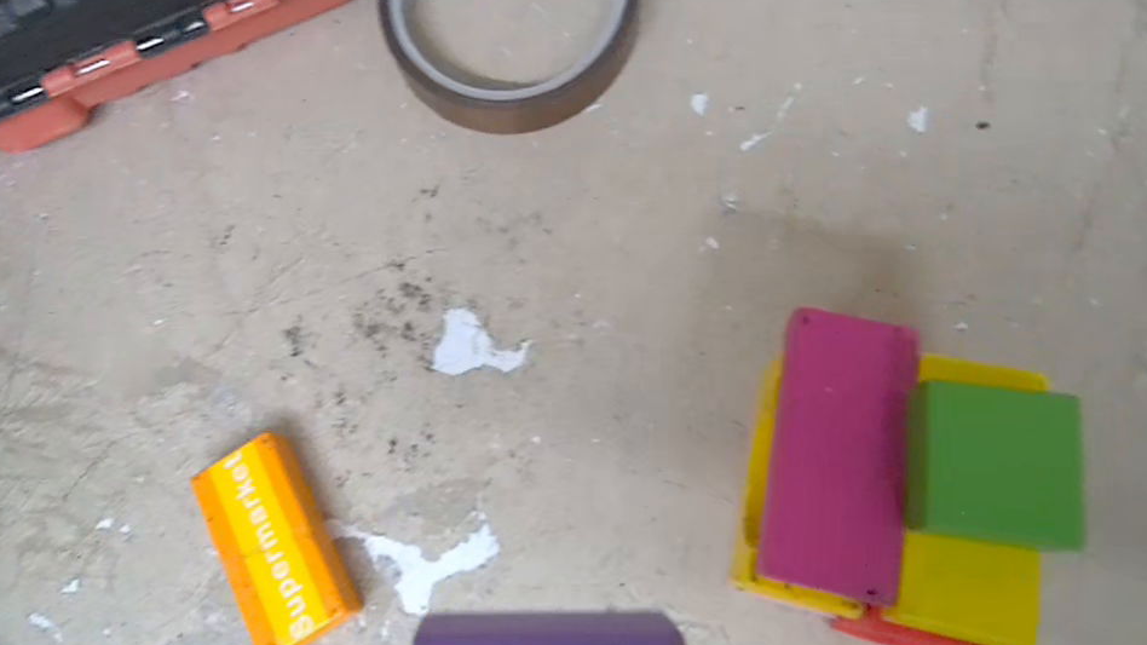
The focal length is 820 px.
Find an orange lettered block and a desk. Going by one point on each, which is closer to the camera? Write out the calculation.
Orange lettered block: pixel (275, 547), depth ≈ 24.1 cm
Desk: pixel (1134, 81), depth ≈ 26.7 cm
Comparison: 24.1 < 26.7
Answer: orange lettered block
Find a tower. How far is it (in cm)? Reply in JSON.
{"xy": [910, 493], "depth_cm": 18.3}
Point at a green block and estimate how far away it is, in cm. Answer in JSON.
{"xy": [995, 468], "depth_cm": 17.3}
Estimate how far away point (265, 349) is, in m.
0.27
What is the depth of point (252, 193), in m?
0.29
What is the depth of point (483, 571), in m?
0.25
